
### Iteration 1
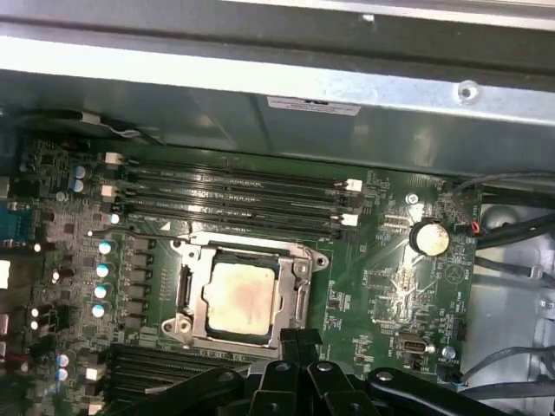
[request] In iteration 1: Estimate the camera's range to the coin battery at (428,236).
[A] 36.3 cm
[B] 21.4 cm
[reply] B
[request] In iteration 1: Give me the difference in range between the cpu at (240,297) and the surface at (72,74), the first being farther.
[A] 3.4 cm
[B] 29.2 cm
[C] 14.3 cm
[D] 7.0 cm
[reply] C

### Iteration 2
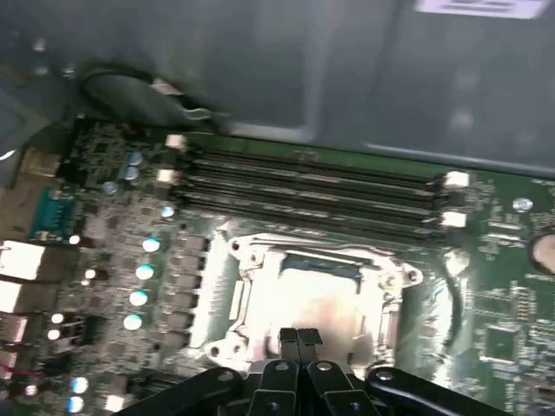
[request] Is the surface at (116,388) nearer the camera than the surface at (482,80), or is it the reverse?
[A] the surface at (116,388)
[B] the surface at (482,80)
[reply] B
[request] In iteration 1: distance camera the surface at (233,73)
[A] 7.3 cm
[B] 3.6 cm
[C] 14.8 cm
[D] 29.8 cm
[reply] A
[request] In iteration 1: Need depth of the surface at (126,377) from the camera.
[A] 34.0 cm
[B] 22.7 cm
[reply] B
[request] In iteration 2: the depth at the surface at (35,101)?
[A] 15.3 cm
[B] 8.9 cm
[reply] A
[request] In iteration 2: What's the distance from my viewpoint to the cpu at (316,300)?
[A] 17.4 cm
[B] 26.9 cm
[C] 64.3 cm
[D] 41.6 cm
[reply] A
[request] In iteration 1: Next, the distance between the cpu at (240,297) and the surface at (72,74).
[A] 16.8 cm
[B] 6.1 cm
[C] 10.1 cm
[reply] A
